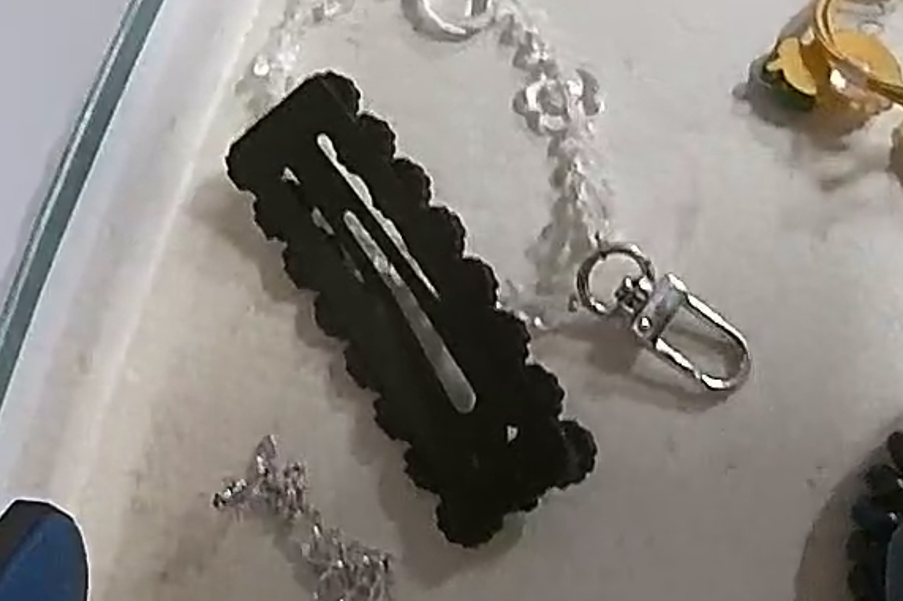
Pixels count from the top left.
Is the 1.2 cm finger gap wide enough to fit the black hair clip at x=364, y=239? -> no
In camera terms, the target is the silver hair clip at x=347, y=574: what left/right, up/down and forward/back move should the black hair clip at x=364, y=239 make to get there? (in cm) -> left: 0.2 cm, down: 5.4 cm, back: 1.2 cm
